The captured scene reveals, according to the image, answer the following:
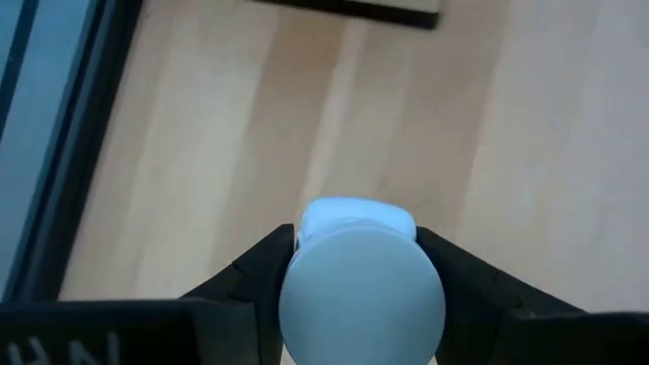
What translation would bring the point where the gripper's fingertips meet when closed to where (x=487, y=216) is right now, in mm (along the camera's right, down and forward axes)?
(82, -1, 79)

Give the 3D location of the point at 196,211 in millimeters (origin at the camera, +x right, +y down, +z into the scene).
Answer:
(-85, 17, 211)

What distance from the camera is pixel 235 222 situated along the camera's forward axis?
208mm

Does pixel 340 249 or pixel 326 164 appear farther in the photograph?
pixel 326 164

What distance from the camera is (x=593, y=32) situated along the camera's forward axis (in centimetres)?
18.7

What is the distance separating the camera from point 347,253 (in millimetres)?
75

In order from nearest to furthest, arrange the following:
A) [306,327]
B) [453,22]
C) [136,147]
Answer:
[306,327] → [453,22] → [136,147]

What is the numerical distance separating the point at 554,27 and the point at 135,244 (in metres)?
0.29

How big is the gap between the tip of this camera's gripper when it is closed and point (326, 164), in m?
0.10

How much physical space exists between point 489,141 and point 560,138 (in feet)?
0.13

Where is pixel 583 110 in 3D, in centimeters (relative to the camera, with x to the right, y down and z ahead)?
(14.6, -4.3, 18.5)

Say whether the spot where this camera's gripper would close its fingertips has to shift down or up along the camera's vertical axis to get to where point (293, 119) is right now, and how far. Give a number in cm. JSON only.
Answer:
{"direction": "up", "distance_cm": 6.1}

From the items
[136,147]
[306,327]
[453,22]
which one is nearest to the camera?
[306,327]

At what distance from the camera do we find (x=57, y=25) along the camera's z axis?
21.3 cm

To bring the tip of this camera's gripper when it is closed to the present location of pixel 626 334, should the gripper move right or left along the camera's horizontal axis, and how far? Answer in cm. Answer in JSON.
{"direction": "right", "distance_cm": 2.1}

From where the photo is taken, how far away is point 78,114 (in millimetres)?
209

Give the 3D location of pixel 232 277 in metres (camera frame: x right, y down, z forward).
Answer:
(-0.020, 0.019, 0.069)

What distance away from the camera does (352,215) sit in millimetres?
93

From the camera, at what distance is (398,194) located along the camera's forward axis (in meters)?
0.20

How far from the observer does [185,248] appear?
21.1 centimetres

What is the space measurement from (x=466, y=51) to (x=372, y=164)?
0.290 feet

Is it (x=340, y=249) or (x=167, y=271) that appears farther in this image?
(x=167, y=271)

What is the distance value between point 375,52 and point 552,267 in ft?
0.53

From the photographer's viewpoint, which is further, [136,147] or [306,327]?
[136,147]

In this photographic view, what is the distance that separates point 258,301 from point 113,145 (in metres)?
0.21

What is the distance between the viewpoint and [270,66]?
21.1 centimetres
